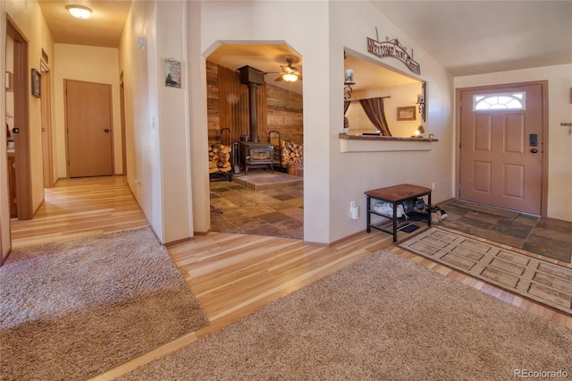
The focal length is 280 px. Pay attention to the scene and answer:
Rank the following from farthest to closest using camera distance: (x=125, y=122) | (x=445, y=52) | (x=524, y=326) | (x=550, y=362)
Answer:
(x=125, y=122) > (x=445, y=52) > (x=524, y=326) > (x=550, y=362)

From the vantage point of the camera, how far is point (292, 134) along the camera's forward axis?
24.6 feet

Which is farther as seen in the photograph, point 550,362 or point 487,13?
point 487,13

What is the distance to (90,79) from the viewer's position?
5.72m

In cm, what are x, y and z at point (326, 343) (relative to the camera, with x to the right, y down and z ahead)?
(19, 73, 134)

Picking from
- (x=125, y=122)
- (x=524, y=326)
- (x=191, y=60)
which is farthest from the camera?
(x=125, y=122)

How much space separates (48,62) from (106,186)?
2.20m

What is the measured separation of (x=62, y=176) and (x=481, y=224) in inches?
289

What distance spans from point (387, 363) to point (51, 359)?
145 cm

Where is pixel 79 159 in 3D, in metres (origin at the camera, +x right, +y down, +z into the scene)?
(-4.26, -0.64, 5.83)

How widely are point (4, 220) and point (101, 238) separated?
0.67 meters

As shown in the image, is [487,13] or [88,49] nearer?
[487,13]

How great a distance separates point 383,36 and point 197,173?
2.40 m

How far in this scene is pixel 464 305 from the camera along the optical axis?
65.5 inches

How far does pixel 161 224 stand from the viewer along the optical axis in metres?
2.52

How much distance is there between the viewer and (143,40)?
9.35ft

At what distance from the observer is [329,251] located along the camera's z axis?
2463 mm

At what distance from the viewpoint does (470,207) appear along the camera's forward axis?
4.17m

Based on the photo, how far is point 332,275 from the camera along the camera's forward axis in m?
2.01

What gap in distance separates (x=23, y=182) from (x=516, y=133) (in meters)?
6.29

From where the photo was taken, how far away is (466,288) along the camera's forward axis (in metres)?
1.85

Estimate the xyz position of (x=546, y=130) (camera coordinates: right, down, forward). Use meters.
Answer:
(3.51, -0.81, 3.80)
